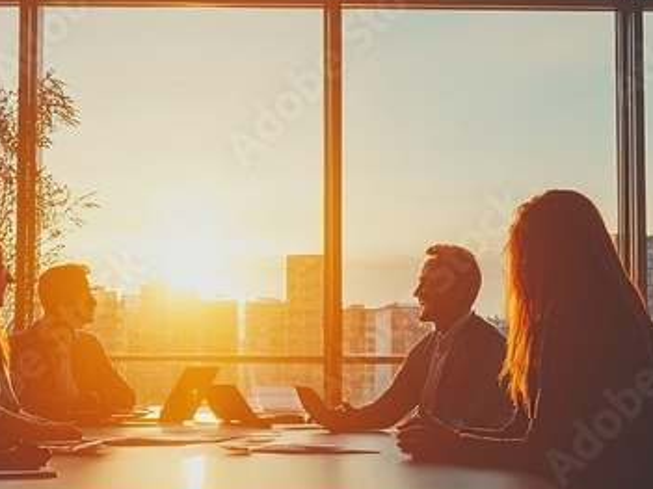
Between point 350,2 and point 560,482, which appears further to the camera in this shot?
point 350,2

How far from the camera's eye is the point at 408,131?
730 centimetres

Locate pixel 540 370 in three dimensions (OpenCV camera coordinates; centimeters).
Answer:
(43, 26, 258)

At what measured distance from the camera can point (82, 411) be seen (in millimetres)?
5007

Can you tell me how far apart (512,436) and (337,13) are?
4580 mm

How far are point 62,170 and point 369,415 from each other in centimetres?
331

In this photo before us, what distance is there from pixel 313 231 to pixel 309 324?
543mm

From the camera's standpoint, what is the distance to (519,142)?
7.37 meters

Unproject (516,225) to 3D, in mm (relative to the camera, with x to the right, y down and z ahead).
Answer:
(419, -41, 2806)

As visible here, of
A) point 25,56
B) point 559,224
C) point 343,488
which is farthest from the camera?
point 25,56

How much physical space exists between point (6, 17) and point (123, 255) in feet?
5.09

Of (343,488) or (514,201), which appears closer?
(343,488)

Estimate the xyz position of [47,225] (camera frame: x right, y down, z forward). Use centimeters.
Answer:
(-161, -11, 699)

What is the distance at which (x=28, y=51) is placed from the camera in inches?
276

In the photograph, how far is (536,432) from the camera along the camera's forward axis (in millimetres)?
2528

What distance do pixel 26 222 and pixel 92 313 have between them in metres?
1.79

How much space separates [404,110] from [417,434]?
15.0 ft

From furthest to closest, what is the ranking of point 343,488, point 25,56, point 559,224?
point 25,56 > point 559,224 > point 343,488

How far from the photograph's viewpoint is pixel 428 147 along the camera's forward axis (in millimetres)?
7331

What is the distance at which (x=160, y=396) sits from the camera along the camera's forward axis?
716cm

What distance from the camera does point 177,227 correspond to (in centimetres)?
734

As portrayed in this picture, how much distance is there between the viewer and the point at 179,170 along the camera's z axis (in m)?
7.32
